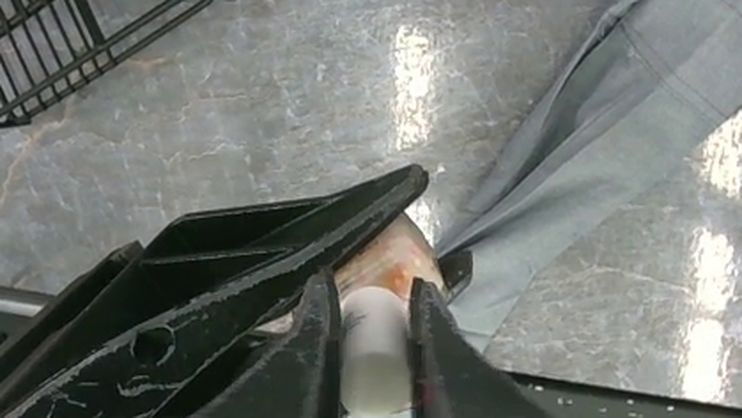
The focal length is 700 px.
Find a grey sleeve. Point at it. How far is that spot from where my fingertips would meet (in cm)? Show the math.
Where the fingertips would meet: at (382, 295), depth ≈ 14.9 cm
Grey sleeve: at (684, 50), depth ≈ 31.4 cm
Ahead = object depth - fingertip depth = 31.4 - 14.9 = 16.5 cm
Right of the fingertips ≈ 13.5 cm
Down from the fingertips ≈ -8.8 cm
Straight-line distance = sqrt(ahead^2 + right^2 + down^2) = sqrt(16.5^2 + 13.5^2 + (-8.8)^2) = 23.1 cm
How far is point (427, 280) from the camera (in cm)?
17.2
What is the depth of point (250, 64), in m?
0.438
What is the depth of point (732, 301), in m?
0.381
